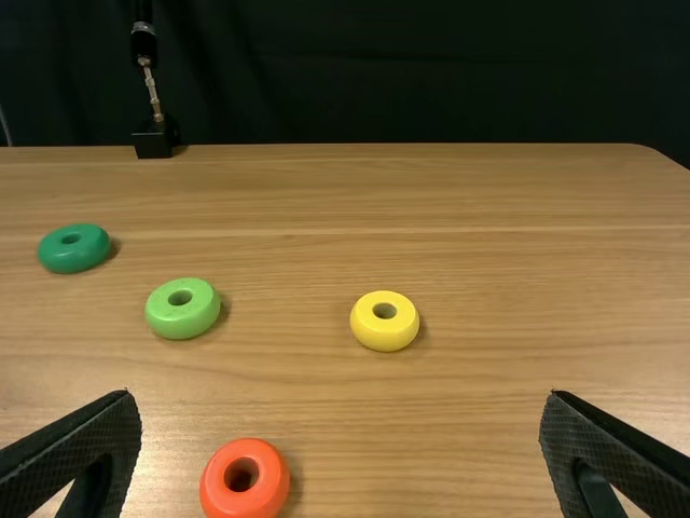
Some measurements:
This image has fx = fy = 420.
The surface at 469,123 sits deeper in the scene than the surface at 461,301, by thirty-five centimetres.
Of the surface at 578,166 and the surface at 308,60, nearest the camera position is the surface at 578,166.
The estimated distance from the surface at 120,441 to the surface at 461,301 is twenty-nine centimetres.
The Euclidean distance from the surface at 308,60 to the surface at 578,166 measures forty-two centimetres.
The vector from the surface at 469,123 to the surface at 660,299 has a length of forty-three centimetres.
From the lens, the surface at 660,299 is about thirty-four centimetres away.
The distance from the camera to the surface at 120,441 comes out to nine centimetres.
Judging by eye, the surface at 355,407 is twenty-six centimetres from the camera.
